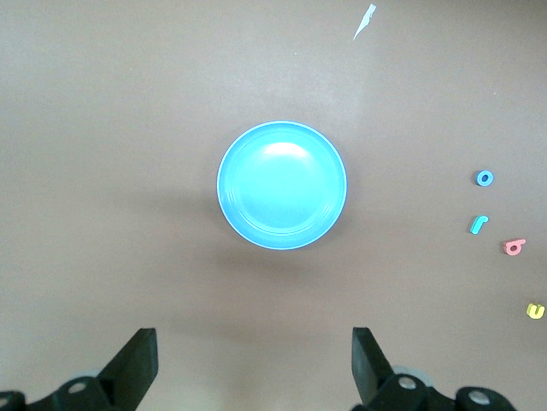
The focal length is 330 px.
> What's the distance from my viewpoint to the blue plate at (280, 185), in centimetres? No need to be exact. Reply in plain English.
The blue plate at (280, 185) sits about 52 cm away.
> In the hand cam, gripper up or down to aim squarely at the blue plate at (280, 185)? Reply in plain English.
Up, toward the blue plate at (280, 185).
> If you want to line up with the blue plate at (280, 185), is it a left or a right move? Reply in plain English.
The blue plate at (280, 185)? right.
